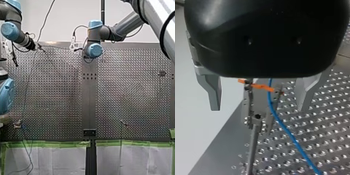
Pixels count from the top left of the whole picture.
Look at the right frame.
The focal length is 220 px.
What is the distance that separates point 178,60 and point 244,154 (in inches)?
52.80

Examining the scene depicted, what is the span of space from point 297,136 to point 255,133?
14.3 cm

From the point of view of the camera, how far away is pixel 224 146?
1.053 ft

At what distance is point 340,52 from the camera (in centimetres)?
54.4

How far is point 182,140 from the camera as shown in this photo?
41.19 inches

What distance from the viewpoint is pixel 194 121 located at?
3.726ft

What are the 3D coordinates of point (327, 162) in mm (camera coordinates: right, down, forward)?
(94, 108, 328)

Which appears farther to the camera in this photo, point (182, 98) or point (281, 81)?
point (182, 98)

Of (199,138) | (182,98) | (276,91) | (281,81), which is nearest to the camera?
(276,91)

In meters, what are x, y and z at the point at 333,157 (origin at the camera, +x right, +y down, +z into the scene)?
(0.103, 0.102, 0.332)

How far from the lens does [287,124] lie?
36.4cm

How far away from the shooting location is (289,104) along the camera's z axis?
1.312 ft

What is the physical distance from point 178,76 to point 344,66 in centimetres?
112.3

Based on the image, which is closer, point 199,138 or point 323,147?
point 323,147

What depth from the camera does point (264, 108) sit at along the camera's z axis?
0.208 meters

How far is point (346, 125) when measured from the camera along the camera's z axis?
37.8 cm

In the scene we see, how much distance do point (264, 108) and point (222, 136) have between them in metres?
0.151
